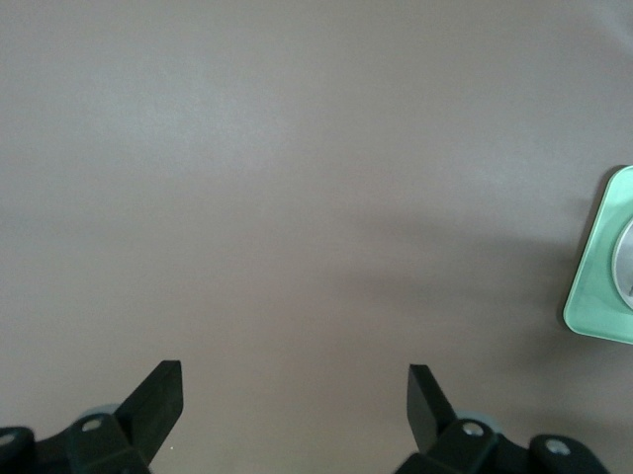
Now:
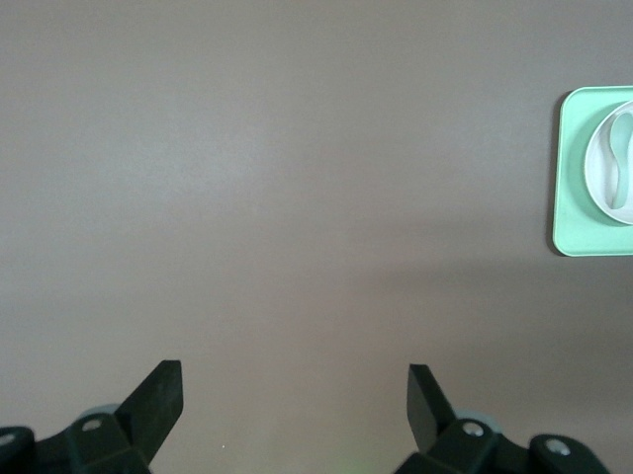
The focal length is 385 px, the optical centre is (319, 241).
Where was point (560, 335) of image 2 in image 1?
[543, 407]
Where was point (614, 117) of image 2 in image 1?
out of view
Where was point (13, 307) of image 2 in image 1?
out of view
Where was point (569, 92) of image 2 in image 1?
[623, 166]
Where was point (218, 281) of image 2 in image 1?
[205, 276]
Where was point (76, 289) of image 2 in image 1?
[45, 249]
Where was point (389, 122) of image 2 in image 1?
[430, 151]
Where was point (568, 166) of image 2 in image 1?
[599, 242]
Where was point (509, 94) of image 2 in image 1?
[562, 152]
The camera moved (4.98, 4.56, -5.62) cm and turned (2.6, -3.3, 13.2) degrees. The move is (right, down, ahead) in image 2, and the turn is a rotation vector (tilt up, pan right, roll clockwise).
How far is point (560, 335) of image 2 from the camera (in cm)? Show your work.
Match in image 1: (543, 407)
Lens distortion: small
With the camera's turn undone = (543, 407) rotated by (-2.6, 3.3, -13.2) degrees = (615, 373)
Disparity in x = 615 − 560 = 55 px
Pixels from centre = 615 − 319 = 296 px
Depth = (focal length × move right − pixels from centre × move ahead) ÷ disparity = (385 × 4.98 − 296 × (-5.62)) ÷ 55 = (1917.3 − (-1663.52)) ÷ 55 = 3580.82 ÷ 55 = 65.1 cm
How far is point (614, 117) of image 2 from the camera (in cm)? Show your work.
Match in image 1: out of view, so can't triangulate
Depth ≈ 58.2 cm
